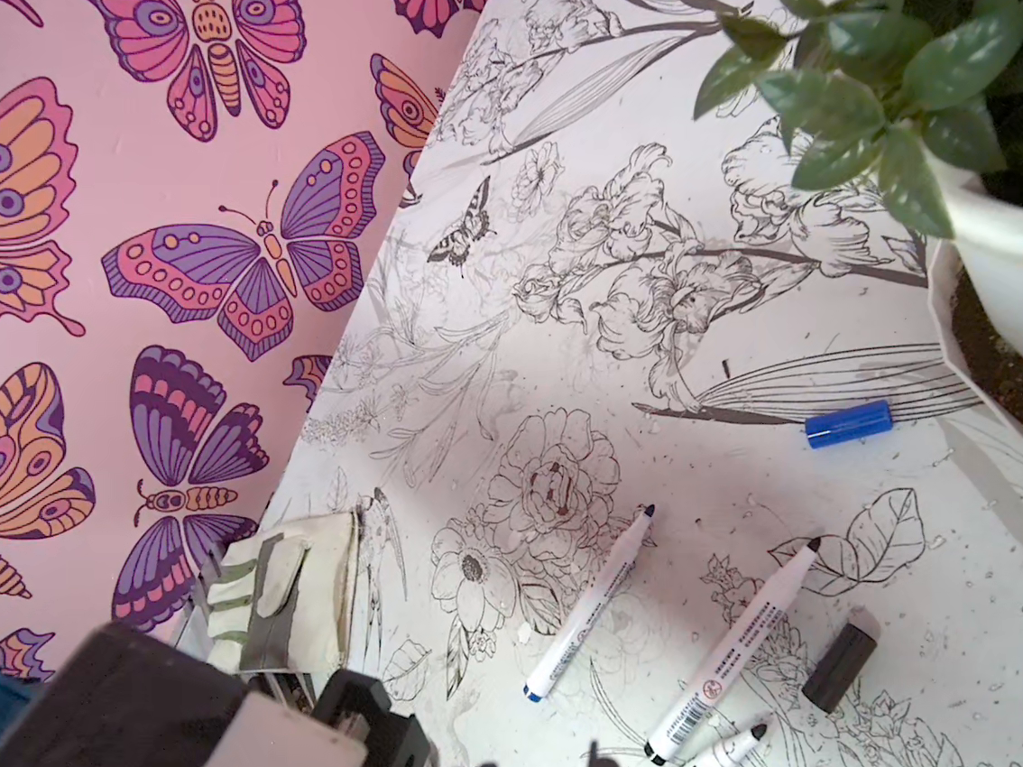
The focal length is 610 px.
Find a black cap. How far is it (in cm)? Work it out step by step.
Position in the image: (848, 652)
Edge pixels: (813, 704), (862, 632)
Span in the image = √((862 − 813)² + (704 − 632)²) = 87 px
Real span ≈ 3.5 cm
Distance = focal length × real span / span in the image = 610 × 3.5 / 87 = 24.5 cm
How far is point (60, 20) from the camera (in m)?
0.491
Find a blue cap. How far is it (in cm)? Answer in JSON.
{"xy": [854, 423], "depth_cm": 26.9}
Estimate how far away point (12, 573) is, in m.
0.610
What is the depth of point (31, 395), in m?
0.566
